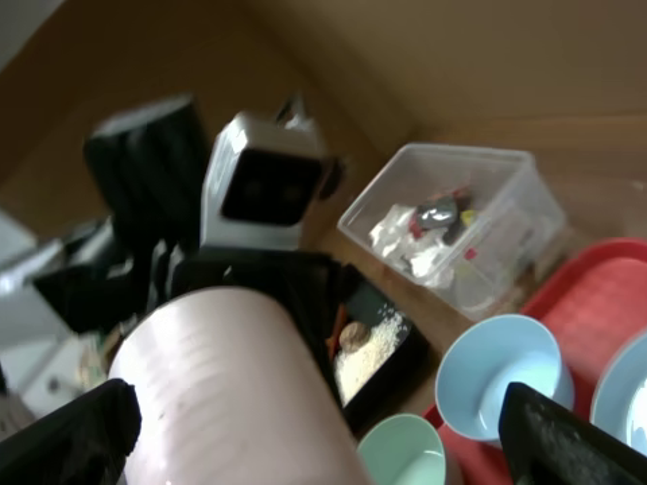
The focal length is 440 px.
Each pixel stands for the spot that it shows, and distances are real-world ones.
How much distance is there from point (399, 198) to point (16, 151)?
775mm

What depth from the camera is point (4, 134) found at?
2.818 feet

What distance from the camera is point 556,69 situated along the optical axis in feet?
1.83

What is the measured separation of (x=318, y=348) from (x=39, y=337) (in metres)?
0.23

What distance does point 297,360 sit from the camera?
13.8cm

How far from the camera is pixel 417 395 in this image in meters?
0.49

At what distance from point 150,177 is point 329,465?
0.625 feet

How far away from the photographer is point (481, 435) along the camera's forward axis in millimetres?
391

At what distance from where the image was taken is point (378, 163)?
1055 mm

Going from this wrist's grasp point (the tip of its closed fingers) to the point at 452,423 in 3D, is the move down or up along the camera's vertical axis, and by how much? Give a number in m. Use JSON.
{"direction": "down", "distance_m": 0.128}

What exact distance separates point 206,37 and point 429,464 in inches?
34.93

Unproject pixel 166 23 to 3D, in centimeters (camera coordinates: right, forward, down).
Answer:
(-32.3, 88.7, -45.1)

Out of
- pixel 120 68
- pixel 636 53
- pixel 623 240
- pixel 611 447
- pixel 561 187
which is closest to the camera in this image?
pixel 611 447

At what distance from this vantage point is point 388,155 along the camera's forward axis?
1.05 meters

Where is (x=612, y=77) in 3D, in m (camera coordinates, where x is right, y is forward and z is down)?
(0.333, 0.504, -0.190)

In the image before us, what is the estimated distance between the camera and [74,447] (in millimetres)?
71

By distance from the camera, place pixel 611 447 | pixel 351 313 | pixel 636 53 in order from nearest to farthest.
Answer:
pixel 611 447 → pixel 636 53 → pixel 351 313

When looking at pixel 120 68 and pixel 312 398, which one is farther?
pixel 120 68

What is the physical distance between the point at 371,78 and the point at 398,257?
52.6 cm

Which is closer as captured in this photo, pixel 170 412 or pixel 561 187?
pixel 170 412

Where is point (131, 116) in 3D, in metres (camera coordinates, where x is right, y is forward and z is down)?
(-0.112, 0.252, -0.074)

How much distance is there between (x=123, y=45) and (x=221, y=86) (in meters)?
0.21

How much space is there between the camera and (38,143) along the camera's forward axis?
2.886 feet

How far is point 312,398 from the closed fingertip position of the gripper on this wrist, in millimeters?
33

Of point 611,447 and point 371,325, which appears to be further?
point 371,325

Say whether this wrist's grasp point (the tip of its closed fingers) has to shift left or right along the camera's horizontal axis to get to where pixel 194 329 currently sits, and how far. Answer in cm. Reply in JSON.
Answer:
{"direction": "left", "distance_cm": 3.8}

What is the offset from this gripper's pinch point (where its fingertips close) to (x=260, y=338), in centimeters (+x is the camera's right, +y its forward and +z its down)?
(-1.8, 4.2, -0.4)
